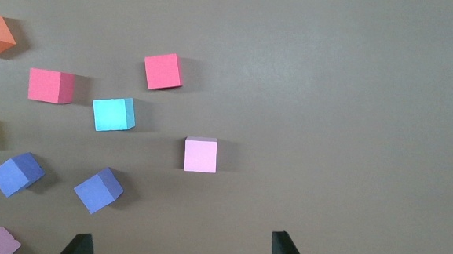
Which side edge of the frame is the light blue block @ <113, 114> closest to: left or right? left
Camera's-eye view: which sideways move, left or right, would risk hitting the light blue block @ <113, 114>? left
